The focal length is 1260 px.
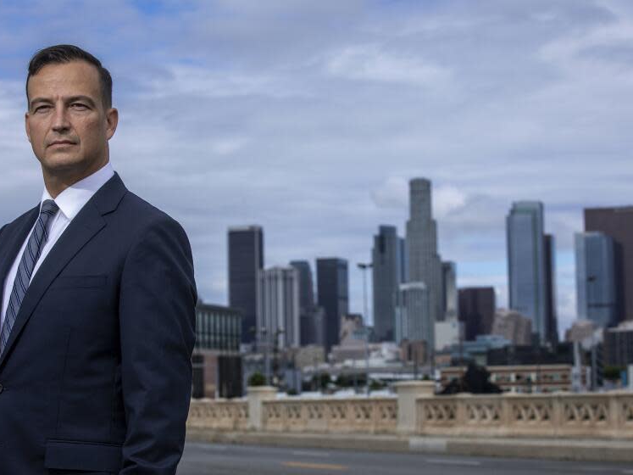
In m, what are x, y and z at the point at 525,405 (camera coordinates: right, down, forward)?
(4.38, 3.52, 26.31)

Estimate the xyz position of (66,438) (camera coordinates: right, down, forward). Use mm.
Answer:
(-634, 508, 3194)

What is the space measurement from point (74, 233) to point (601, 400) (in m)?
22.1

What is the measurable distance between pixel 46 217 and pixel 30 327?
1.21ft

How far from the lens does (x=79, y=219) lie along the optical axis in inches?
134

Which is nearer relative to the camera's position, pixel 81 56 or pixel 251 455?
pixel 81 56

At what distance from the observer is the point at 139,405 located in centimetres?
312

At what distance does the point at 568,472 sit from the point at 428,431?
9.43 meters

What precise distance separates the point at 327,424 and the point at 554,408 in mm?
8913

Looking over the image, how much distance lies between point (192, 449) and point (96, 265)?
1010 inches

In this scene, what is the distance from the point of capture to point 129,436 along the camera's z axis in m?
3.12

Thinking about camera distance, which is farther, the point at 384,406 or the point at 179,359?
the point at 384,406

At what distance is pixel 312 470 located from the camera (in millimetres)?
19297

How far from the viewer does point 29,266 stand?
339 centimetres

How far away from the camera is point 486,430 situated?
2689cm

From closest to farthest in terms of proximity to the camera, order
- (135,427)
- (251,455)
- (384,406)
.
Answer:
(135,427), (251,455), (384,406)

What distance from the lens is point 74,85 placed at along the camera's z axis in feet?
11.2

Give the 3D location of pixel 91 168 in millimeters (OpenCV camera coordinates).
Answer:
(-622, -191, 3489)

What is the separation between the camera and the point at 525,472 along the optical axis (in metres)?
19.0

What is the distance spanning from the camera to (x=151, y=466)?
3084mm

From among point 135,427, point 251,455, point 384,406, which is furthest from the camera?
point 384,406

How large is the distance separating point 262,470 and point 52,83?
649 inches

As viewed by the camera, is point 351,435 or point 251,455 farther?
point 351,435
